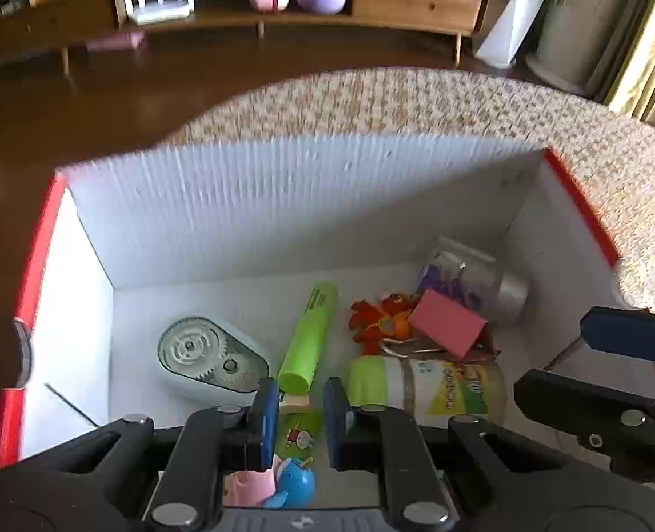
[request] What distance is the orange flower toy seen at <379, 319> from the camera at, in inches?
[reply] 10.0in.
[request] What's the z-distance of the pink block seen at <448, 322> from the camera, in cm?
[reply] Its depth is about 23.2cm.
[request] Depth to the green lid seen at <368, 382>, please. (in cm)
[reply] I'd say 20.0cm.
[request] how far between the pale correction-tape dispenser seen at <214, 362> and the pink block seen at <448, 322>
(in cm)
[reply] I'd say 13.0cm.
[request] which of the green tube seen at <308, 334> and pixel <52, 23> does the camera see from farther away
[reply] Pixel <52, 23> is the farther one.
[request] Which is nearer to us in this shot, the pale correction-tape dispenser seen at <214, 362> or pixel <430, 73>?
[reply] That's the pale correction-tape dispenser seen at <214, 362>.
